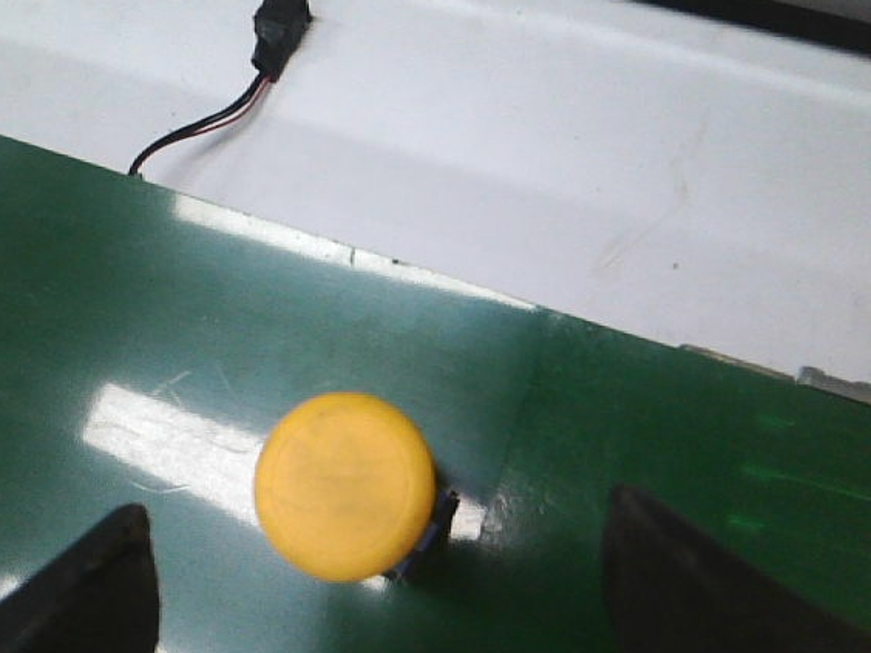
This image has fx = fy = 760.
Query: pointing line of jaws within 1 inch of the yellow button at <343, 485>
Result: Yes
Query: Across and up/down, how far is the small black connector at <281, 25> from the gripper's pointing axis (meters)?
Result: It's 0.045 meters left and 0.086 meters up in the gripper's frame.
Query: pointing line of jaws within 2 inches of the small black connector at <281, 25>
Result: No
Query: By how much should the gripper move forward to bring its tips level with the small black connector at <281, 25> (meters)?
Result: Looks like 0.274 meters.
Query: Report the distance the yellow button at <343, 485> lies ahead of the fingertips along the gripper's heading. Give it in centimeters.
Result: Still 3.4 centimeters.
